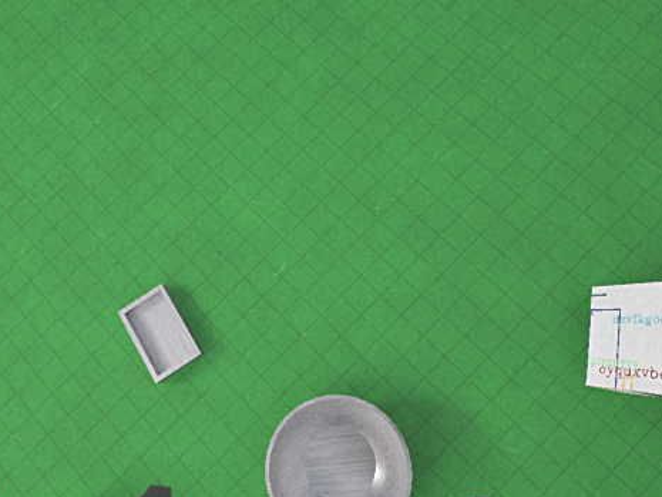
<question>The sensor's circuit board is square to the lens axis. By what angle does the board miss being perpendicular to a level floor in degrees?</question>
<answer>76</answer>
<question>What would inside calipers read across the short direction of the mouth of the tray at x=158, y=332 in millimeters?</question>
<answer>38</answer>
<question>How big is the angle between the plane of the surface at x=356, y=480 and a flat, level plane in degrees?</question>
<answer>0</answer>
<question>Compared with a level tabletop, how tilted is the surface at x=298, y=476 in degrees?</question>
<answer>41</answer>
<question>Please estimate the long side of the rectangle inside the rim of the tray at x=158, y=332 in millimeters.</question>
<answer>64</answer>
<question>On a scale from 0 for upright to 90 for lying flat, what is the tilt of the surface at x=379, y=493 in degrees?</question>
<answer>46</answer>
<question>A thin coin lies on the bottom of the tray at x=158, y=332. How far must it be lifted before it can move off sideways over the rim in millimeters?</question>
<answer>8</answer>
